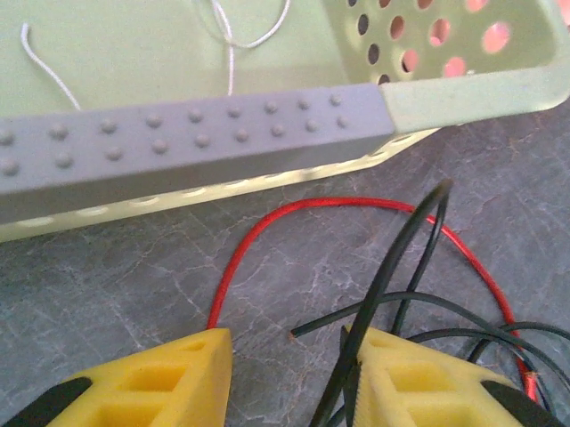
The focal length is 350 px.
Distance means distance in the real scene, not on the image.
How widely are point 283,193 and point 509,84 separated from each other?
8.7 cm

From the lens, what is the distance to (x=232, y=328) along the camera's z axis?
12.8cm

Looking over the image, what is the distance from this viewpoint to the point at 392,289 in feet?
0.494

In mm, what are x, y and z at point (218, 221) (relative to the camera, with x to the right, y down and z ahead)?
(-24, 3, 136)

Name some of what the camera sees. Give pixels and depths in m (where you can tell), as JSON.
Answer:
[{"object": "green basket", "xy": [472, 94], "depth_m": 0.075}, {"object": "black strand", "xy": [384, 275]}]

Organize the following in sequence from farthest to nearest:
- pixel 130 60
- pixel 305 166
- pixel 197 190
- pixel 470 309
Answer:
pixel 470 309 → pixel 130 60 → pixel 197 190 → pixel 305 166

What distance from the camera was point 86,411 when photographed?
0.056 m

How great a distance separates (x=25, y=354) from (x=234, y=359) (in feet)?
0.215

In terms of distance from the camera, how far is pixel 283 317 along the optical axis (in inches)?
5.28

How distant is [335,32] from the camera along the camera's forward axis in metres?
0.170

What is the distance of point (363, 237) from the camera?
0.153 m

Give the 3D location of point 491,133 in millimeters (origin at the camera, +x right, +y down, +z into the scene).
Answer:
(117, -45, 193)

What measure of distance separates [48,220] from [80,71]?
0.065 m

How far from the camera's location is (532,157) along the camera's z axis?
0.649ft

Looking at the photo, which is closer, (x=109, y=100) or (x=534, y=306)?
(x=109, y=100)

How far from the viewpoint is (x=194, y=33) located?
14.9cm

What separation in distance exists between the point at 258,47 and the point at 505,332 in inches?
6.64

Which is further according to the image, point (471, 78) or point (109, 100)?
point (109, 100)
